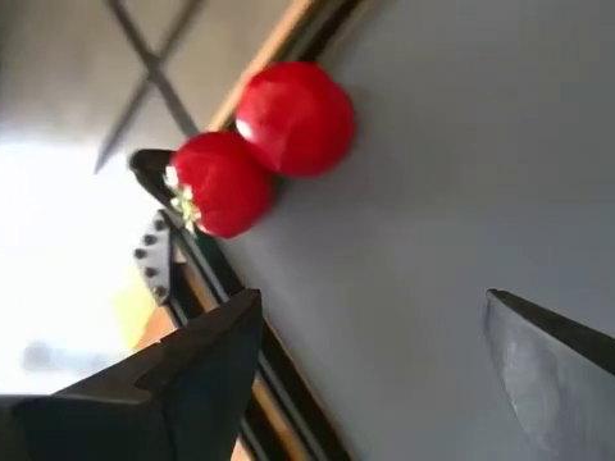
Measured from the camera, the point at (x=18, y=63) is 202 cm away.
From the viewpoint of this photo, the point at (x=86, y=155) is 179 cm away.
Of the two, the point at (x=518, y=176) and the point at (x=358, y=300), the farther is the point at (x=358, y=300).
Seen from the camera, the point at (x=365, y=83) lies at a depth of 27 cm.
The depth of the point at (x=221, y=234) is 28 cm.
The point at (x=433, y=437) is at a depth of 27 cm.
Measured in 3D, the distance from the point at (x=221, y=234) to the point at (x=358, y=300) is 10 cm.
